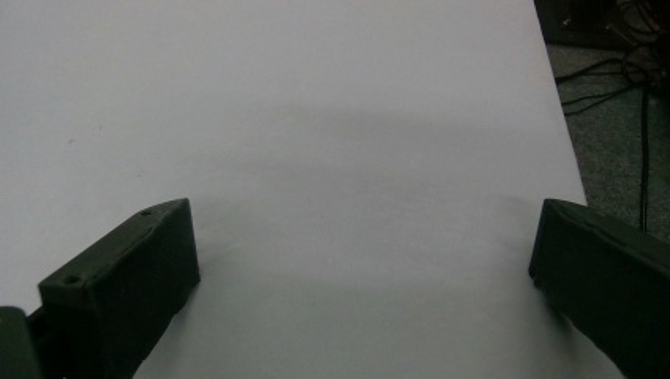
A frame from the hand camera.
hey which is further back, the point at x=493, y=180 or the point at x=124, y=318 Between the point at x=493, y=180 and the point at x=124, y=318, the one lying at greater depth is the point at x=493, y=180.
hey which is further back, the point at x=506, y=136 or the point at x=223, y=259 Between the point at x=506, y=136 and the point at x=223, y=259, the one lying at greater depth is the point at x=506, y=136.
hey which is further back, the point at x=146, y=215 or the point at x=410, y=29 Between the point at x=146, y=215 and the point at x=410, y=29, the one lying at greater depth is the point at x=410, y=29.
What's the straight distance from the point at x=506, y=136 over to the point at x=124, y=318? distance from the point at x=506, y=136 to the point at x=124, y=318 is roughly 15.7 cm
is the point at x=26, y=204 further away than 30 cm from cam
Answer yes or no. No
